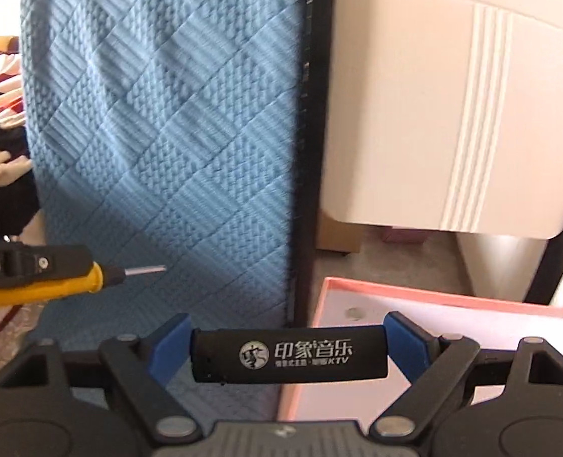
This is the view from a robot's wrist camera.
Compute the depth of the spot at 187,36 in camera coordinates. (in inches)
12.9 in
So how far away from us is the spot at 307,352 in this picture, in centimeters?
12.1 cm
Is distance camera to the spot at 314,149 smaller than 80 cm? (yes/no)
yes
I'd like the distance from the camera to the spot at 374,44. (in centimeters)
29.9 cm
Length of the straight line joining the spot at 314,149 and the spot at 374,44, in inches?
4.5 in
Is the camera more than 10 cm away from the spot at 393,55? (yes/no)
yes
